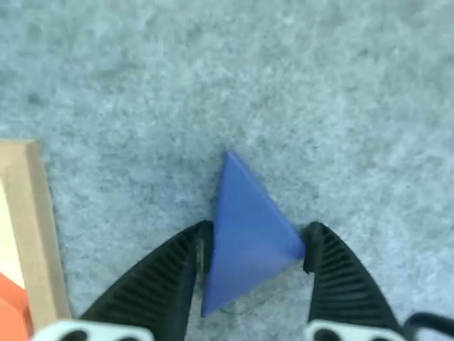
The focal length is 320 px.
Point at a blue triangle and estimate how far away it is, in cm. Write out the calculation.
Location: (256, 241)
Endpoints: (213, 233), (304, 247)
Size in pixels = √((304 − 213)² + (247 − 233)²) = 92 px
Real size ≈ 3.1 cm
Distance = focal length × real size / size in pixels = 320 × 3.1 / 92 = 10.8 cm
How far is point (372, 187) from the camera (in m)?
0.113
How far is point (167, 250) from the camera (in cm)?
10.1
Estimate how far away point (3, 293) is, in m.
0.117
